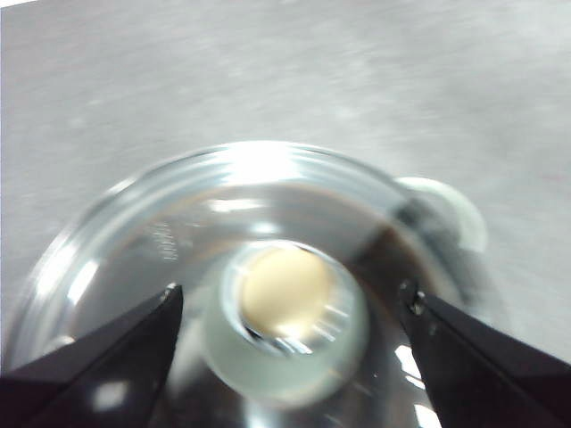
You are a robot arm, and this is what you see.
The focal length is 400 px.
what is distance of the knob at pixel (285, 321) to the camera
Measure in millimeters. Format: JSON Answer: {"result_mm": 149}
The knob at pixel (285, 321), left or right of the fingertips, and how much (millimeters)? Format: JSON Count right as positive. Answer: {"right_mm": -2}
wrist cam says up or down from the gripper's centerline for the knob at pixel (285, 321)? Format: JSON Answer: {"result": "down"}
